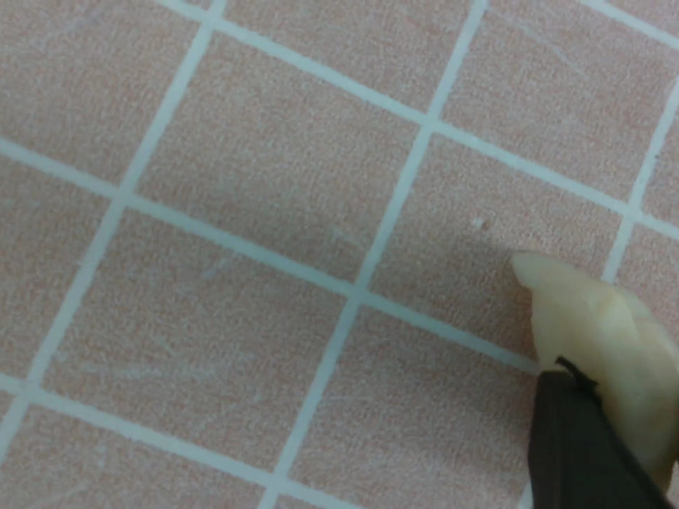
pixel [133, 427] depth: 4.7 inches
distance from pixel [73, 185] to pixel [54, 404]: 1.6 inches
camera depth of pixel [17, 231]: 4.8 inches
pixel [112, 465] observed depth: 4.7 inches
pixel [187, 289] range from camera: 4.9 inches
